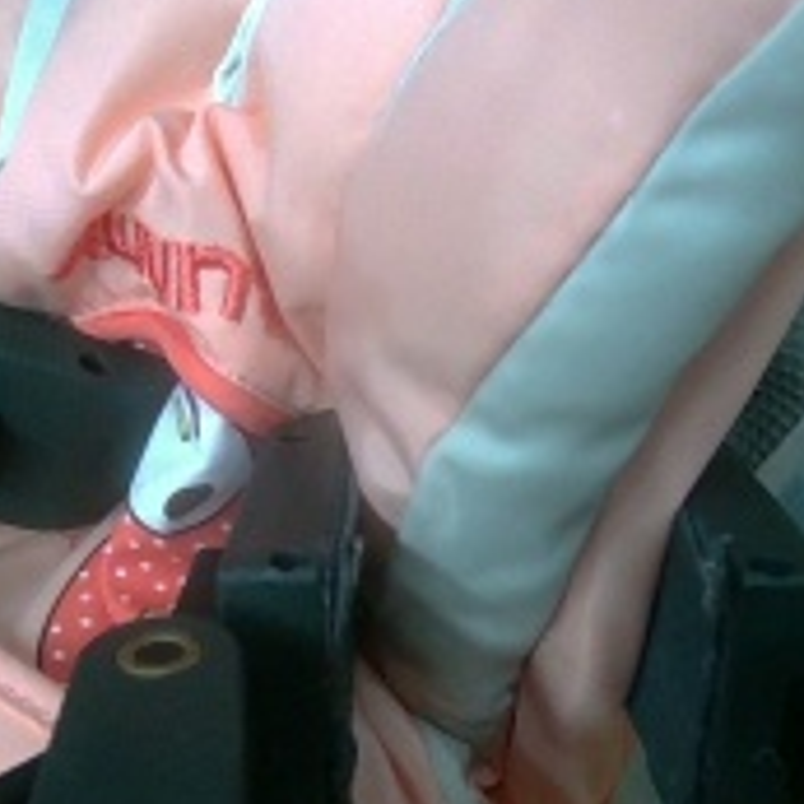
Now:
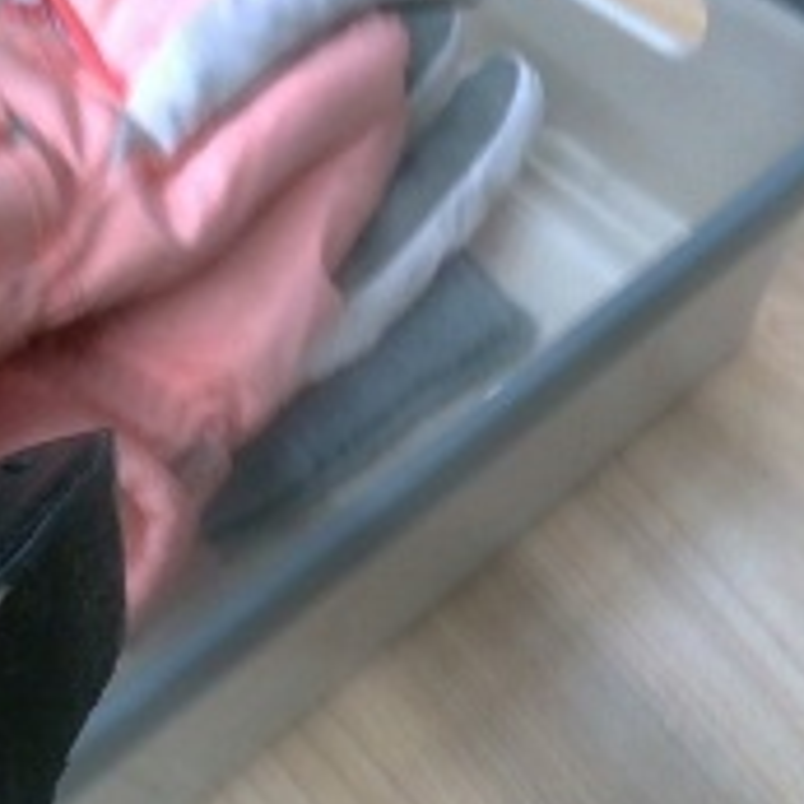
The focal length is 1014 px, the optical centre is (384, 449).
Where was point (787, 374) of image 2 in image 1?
out of view
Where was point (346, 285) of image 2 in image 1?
hidden
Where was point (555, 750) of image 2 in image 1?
out of view
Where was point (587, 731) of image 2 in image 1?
out of view
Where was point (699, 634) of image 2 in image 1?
out of view
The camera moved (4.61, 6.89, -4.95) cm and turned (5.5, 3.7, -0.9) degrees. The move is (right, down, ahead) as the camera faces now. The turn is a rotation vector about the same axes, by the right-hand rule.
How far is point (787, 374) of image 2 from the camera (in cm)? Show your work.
Match in image 1: out of view, so can't triangulate
Depth ~ 26.3 cm
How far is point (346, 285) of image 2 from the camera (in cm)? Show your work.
Match in image 1: hidden, so can't triangulate
Depth ~ 22.6 cm
